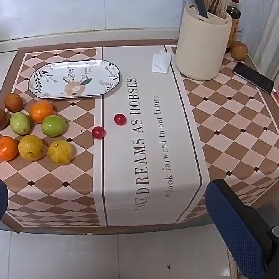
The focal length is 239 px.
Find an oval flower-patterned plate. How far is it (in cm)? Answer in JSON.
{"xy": [74, 78], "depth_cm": 73.9}
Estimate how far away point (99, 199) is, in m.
0.54
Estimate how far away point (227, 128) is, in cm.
59.9
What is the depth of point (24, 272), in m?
1.01
